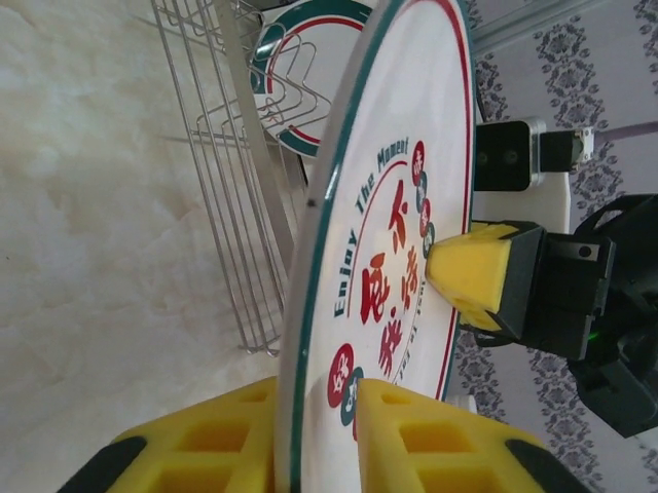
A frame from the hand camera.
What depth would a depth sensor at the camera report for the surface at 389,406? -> 75 millimeters.
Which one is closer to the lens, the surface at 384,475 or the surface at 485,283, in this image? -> The surface at 384,475.
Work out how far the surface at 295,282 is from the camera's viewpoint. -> 62 millimeters.
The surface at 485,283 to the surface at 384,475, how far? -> 144 millimeters.
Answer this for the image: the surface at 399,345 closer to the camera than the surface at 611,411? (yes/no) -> Yes.
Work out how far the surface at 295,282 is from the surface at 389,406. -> 32 millimeters.
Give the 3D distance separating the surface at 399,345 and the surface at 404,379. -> 21 millimeters.
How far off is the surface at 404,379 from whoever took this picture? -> 170 millimeters.
